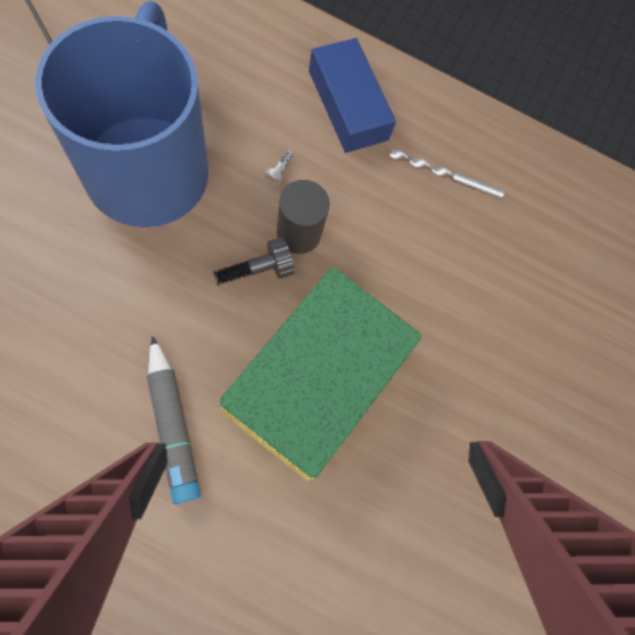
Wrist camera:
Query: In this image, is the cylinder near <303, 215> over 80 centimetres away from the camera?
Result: no
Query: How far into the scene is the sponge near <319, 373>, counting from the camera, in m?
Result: approximately 0.319 metres
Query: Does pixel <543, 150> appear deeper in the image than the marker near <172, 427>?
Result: yes
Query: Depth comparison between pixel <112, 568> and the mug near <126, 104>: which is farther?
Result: the mug near <126, 104>
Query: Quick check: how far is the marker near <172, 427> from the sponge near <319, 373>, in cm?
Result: approximately 8.6 centimetres
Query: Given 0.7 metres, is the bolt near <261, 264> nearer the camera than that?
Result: yes
